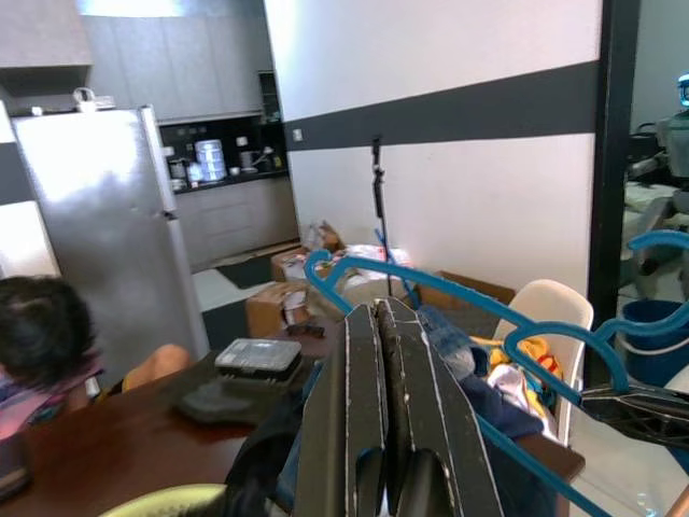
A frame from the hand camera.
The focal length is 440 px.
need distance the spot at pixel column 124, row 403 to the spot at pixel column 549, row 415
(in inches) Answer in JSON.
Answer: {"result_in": 33.7}
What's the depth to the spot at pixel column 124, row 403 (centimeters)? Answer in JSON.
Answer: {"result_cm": 88.2}
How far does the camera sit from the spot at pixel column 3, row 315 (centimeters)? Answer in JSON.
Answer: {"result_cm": 81.1}
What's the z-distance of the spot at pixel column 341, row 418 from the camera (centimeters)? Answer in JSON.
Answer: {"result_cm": 7.0}
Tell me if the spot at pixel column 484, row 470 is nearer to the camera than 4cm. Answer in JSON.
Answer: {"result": false}
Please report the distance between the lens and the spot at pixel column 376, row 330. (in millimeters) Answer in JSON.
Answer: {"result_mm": 93}
